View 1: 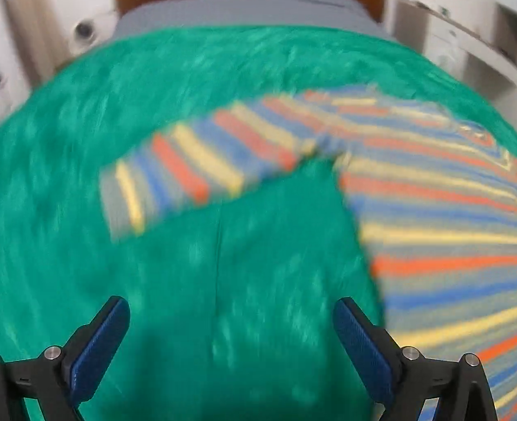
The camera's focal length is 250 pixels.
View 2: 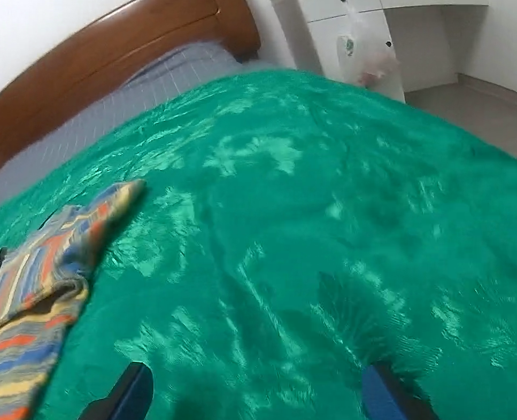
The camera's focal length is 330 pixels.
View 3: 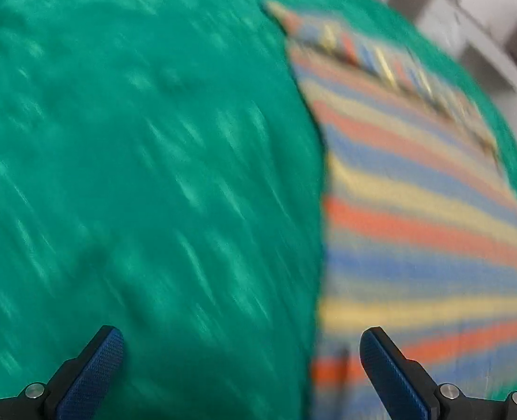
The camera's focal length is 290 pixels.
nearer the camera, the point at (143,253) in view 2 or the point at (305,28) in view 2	The point at (143,253) in view 2.
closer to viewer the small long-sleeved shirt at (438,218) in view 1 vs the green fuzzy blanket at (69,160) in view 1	The small long-sleeved shirt.
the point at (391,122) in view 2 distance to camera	28 centimeters.
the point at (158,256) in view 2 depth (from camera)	23 centimeters.
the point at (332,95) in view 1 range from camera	34 centimeters.
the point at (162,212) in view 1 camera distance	19 centimeters.
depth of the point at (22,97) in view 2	156 centimeters.
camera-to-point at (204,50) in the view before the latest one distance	150 centimeters.
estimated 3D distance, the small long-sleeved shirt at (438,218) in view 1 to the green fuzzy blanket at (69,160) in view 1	40 centimeters.
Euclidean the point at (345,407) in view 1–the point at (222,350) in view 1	8 centimeters.
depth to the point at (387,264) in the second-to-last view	15 centimeters.
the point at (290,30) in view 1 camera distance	71 centimeters.
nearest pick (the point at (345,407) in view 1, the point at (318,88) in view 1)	The point at (345,407) in view 1.
